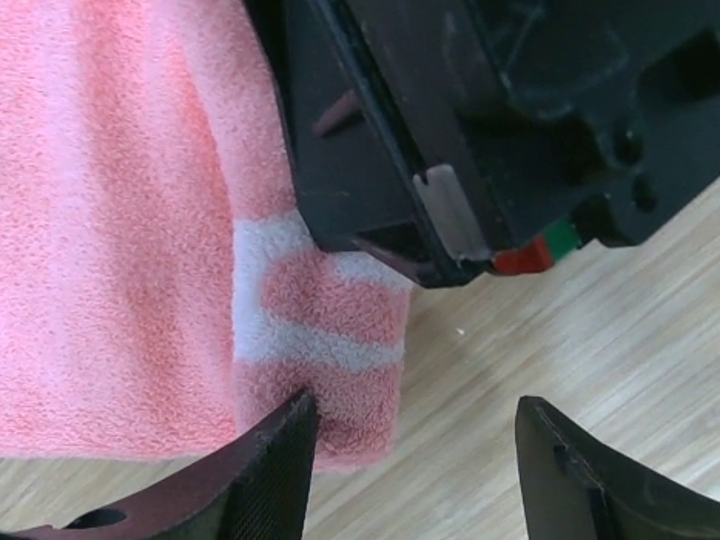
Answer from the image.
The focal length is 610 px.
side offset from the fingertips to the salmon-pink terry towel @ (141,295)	7.1 cm left
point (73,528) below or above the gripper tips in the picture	below
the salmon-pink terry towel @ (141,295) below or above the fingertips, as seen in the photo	above
